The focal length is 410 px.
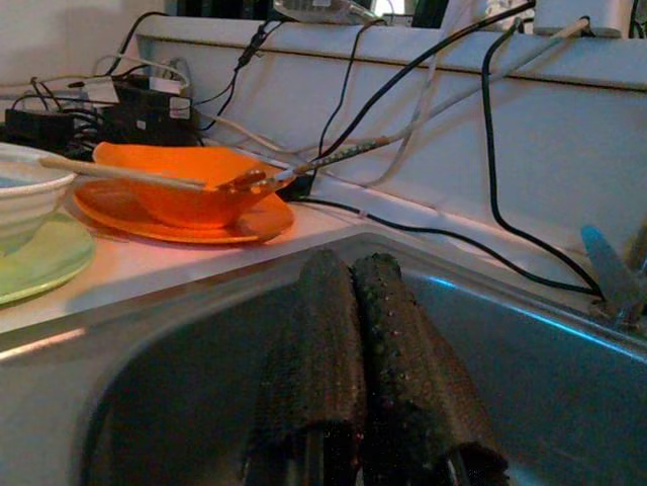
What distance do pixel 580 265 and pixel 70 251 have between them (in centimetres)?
44.5

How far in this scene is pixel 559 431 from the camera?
0.351 metres

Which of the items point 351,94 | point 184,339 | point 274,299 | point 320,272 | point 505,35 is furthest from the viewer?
point 351,94

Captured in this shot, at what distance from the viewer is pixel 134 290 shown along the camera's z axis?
0.282 metres

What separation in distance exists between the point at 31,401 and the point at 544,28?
17.89 inches

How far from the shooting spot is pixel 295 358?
0.207 ft

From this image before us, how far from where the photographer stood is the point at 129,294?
0.277m

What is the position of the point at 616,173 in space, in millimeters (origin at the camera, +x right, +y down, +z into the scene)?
(268, -60, 368)

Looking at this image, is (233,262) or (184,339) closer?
(184,339)

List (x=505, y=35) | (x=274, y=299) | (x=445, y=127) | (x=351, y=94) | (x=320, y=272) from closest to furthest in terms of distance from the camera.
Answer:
1. (x=320, y=272)
2. (x=274, y=299)
3. (x=505, y=35)
4. (x=445, y=127)
5. (x=351, y=94)

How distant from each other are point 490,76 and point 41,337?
0.409 m

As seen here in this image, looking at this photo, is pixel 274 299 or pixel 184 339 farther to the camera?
pixel 274 299

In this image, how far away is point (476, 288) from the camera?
0.388 meters

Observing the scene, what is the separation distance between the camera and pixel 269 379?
0.063 m

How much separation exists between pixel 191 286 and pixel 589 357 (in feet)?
1.070

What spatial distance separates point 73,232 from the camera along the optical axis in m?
0.317

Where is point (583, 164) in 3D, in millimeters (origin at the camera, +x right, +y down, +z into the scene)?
(247, -70, 381)

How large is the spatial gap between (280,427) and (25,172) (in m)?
0.311

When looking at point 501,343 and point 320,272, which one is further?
point 501,343

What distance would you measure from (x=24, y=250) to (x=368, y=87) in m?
0.396

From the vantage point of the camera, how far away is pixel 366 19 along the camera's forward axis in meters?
0.484

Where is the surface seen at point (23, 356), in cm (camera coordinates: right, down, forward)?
(-14.9, 5.9, 20.3)

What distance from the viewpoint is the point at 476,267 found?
43.1 centimetres
